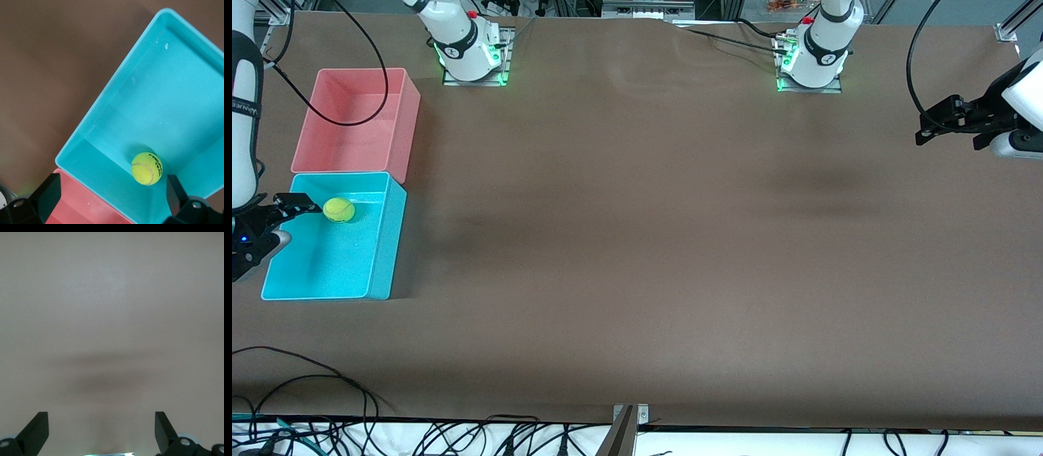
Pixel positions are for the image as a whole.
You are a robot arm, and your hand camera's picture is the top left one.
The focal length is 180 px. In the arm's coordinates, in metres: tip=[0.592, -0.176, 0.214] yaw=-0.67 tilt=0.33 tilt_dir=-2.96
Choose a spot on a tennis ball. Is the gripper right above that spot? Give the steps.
Tennis ball: at (147, 169)
Where the gripper would land: (144, 106)
Offset right in the picture ≈ 0.015 m
Offset up in the picture ≈ -0.111 m
Picture right, in the arm's axes = (cos(yaw), sin(yaw)) = (cos(-0.67), sin(-0.67)) = (0.784, -0.621)
Picture up, in the arm's axes = (-sin(yaw), cos(yaw)) = (0.621, 0.784)
Move = offset right · picture right + offset up · picture up = 0.015 · (0.784, -0.621) + (-0.111) · (0.621, 0.784) = (-0.057, -0.096) m
Goal = tip + move = (0.592, -0.176) + (-0.057, -0.096) = (0.535, -0.272) m
Distance to move = √((-0.057)² + (-0.096)²) = 0.112 m
Lined up (within 0.02 m)? 0.112 ≥ 0.02, so no
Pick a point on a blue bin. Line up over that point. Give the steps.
Blue bin: at (112, 108)
Where the gripper would land: (144, 106)
Offset right in the picture ≈ -0.067 m
Offset up in the picture ≈ -0.009 m
Picture right, in the arm's axes = (cos(yaw), sin(yaw)) = (cos(-0.67), sin(-0.67)) = (0.784, -0.621)
Picture up, in the arm's axes = (-sin(yaw), cos(yaw)) = (0.621, 0.784)
Move = offset right · picture right + offset up · picture up = -0.067 · (0.784, -0.621) + (-0.009) · (0.621, 0.784) = (-0.058, 0.035) m
Goal = tip + move = (0.592, -0.176) + (-0.058, 0.035) = (0.534, -0.141) m
Distance to move = √((-0.058)² + 0.035²) = 0.068 m
Lined up to begin with (within 0.02 m)? 0.068 ≥ 0.02, so no
